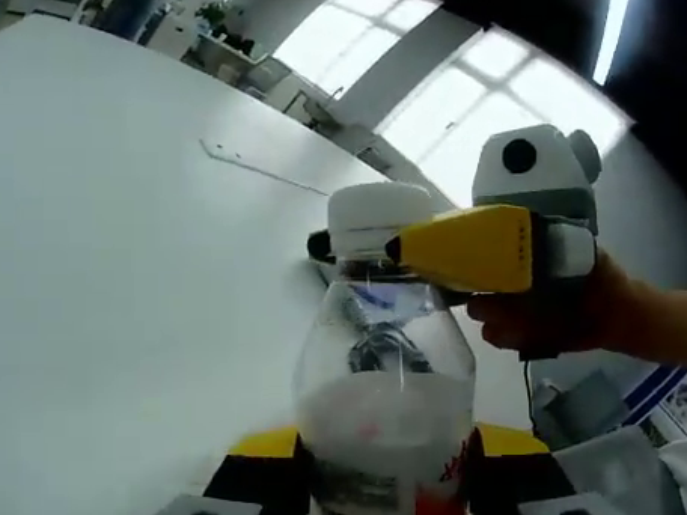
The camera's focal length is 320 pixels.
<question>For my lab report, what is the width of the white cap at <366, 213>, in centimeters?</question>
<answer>2.0 cm</answer>
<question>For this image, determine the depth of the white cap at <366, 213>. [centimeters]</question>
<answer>8.4 cm</answer>
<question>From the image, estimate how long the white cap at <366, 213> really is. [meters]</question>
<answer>0.029 m</answer>
